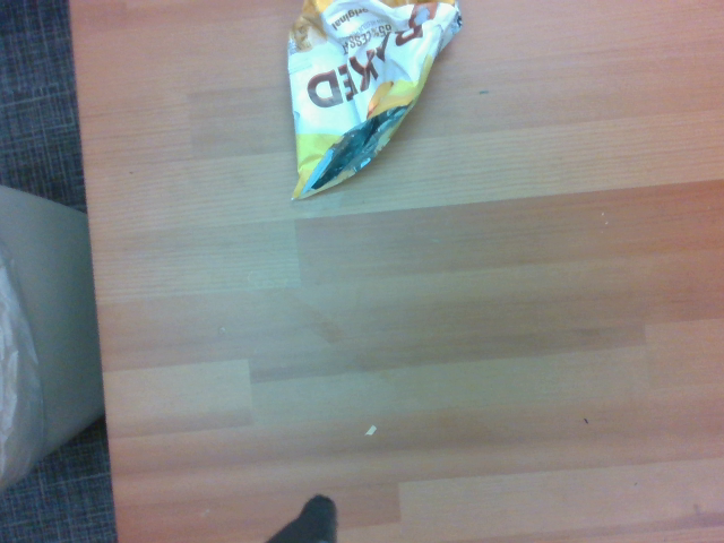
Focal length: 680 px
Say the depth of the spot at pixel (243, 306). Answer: 0.440 meters.
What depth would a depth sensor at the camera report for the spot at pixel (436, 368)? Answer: 0.440 meters.
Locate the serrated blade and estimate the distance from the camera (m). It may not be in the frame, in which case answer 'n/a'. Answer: n/a
